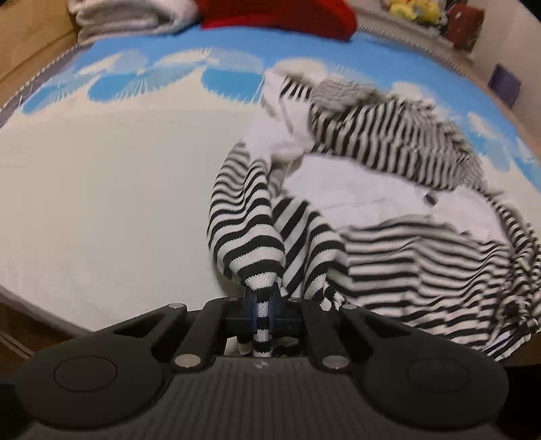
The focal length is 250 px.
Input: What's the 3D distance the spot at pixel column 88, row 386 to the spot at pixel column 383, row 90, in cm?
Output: 68.1 centimeters.
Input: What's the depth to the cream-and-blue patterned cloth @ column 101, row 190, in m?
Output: 0.267 meters.
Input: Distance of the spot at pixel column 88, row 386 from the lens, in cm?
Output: 4.0 centimeters.
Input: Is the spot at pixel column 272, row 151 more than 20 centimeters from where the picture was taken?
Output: Yes.
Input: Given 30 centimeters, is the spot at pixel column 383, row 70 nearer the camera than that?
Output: No.
